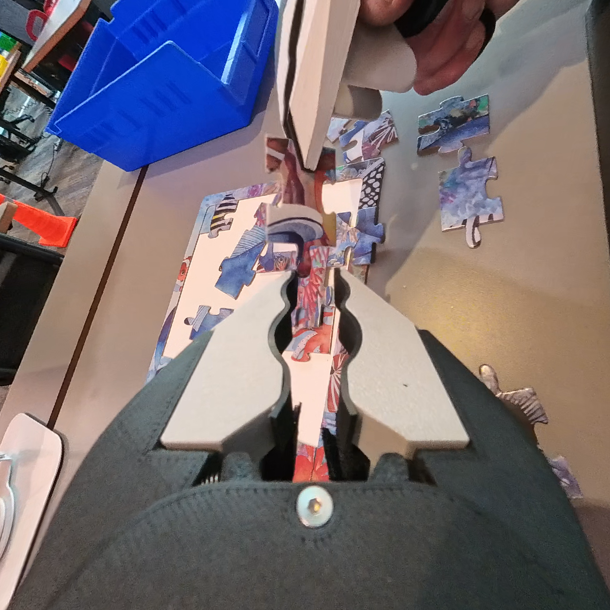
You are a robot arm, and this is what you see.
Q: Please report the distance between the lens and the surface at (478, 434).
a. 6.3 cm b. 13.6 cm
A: a
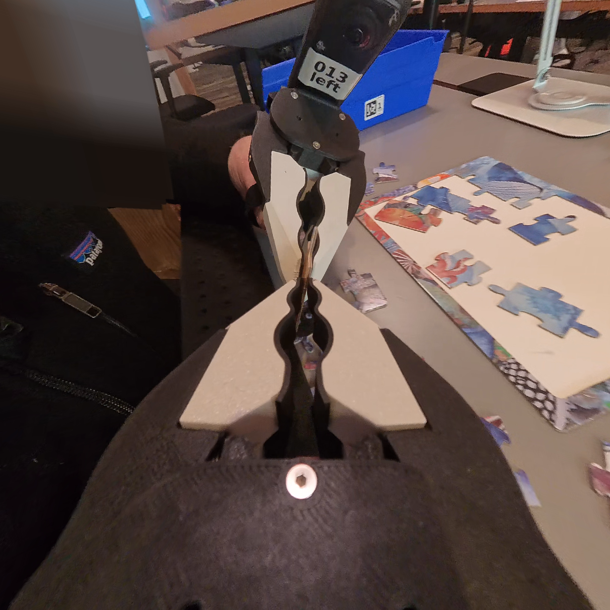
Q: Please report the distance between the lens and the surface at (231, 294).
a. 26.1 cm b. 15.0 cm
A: a
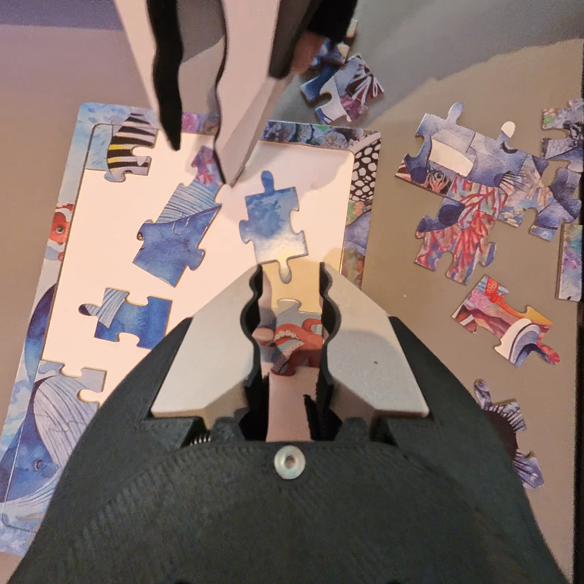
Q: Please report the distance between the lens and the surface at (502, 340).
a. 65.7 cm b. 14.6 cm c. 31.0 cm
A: b
